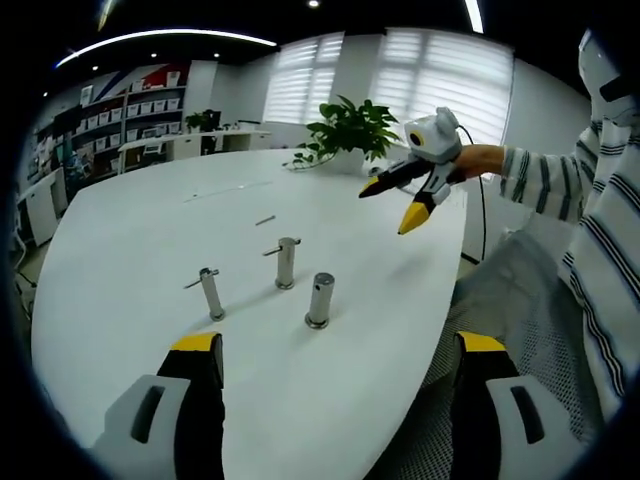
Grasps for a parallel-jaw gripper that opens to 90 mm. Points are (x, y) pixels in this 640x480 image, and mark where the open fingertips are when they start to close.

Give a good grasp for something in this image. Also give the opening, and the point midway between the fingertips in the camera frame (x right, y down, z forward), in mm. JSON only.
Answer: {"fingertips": [[293, 294], [347, 306]], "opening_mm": 56, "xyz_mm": [-14, 57, 211]}

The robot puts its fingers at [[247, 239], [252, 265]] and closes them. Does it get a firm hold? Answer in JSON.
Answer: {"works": false, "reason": "misses"}

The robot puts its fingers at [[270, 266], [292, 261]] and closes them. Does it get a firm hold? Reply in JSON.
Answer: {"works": false, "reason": "too_narrow"}

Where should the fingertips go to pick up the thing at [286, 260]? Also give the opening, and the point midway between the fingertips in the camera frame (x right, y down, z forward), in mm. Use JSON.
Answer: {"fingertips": [[253, 270], [306, 257]], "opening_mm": 71, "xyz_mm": [-63, 23, 248]}

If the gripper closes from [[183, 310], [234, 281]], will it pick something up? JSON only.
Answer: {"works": true}

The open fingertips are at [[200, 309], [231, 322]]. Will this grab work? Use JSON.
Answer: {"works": false, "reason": "finger_hits_object"}

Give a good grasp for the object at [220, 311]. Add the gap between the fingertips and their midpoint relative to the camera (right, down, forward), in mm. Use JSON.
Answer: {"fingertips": [[181, 305], [237, 285]], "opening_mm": 65, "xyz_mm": [-124, 51, 182]}

